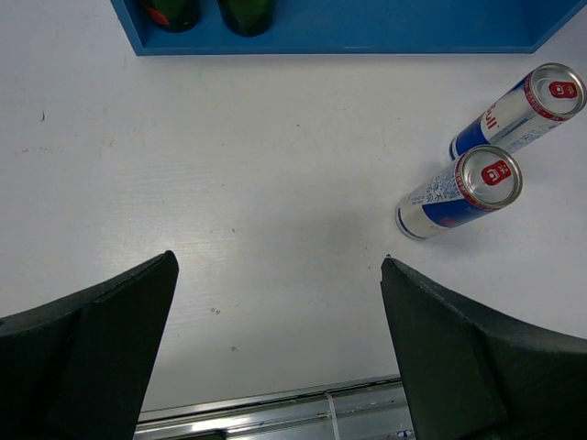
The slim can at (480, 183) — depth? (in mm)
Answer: 274 mm.
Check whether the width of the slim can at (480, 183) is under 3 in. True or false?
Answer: True.
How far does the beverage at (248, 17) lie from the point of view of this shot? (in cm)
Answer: 39.2 cm.
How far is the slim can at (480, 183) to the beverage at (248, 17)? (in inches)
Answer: 11.8 in.
